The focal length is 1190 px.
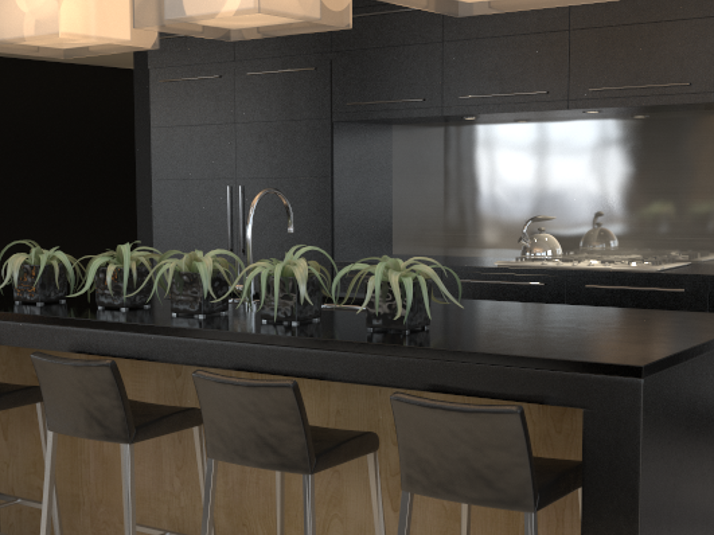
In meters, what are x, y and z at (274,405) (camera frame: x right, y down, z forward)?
(-0.23, 0.39, 3.34)

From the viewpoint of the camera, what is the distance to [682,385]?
10.3 feet

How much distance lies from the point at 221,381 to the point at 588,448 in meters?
1.05

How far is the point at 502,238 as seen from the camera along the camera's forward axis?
722cm

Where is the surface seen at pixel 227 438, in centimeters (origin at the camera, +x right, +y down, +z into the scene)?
(-38, 51, 348)

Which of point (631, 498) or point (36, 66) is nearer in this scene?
point (631, 498)

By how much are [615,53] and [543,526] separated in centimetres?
311

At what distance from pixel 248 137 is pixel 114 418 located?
3.80 m

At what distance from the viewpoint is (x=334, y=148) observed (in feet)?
23.0

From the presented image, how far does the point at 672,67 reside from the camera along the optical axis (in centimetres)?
593

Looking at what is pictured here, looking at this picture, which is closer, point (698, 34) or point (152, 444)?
point (152, 444)

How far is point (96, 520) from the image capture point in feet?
15.4

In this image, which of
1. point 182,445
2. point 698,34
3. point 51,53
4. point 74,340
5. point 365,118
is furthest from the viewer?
point 365,118

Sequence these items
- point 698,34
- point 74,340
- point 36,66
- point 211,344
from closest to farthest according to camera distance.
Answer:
point 211,344
point 74,340
point 698,34
point 36,66

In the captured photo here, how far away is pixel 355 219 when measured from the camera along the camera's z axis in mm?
7232

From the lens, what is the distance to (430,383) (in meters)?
3.18

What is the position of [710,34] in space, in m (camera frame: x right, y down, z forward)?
(1.65, -1.09, 5.83)

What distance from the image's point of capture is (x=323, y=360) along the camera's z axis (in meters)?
3.36

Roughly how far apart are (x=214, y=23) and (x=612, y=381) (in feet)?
6.73

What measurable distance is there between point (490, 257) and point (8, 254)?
584 cm

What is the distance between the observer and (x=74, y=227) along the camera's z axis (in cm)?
1208

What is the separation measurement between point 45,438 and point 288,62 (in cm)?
336

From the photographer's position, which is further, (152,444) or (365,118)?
(365,118)
